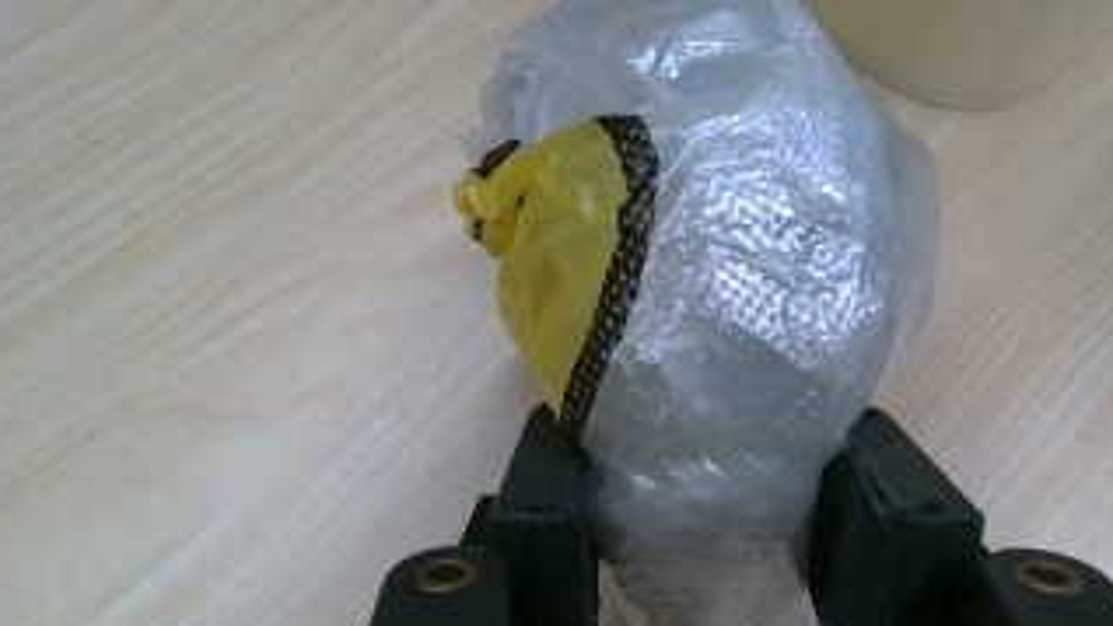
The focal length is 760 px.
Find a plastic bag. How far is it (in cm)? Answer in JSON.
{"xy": [698, 204], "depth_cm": 8.0}
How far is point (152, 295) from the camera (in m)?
0.14
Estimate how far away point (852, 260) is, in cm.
8.2
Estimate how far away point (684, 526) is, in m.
0.09
